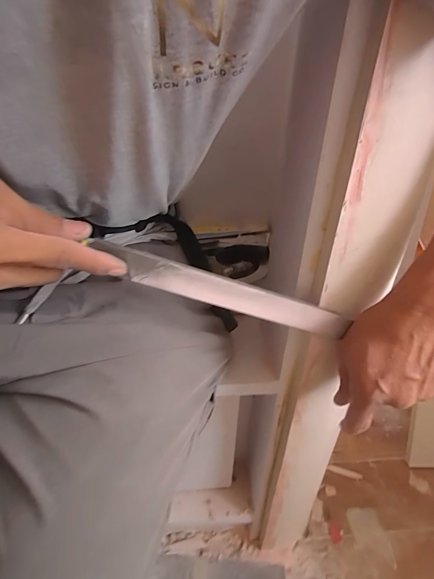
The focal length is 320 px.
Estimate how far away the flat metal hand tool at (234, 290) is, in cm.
30.4
